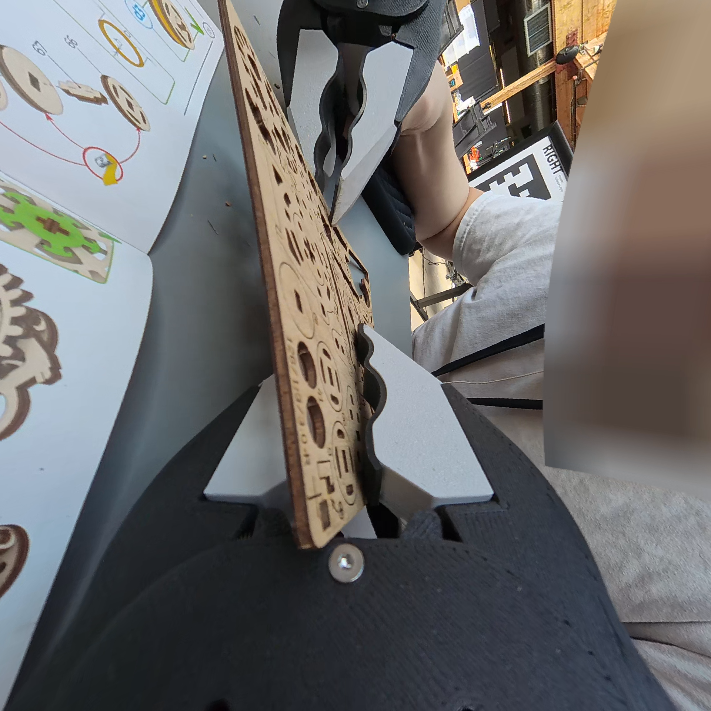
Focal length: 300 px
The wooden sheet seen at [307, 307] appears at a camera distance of 77 mm.
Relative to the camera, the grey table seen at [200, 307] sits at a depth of 117 mm.
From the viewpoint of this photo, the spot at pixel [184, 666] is 40 mm away.
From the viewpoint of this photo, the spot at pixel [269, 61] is 201 mm away.
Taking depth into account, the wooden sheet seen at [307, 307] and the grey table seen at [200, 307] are 63 mm apart.
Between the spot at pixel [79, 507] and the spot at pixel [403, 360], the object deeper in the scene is the spot at pixel [403, 360].
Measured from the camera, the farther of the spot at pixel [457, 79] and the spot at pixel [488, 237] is the spot at pixel [457, 79].
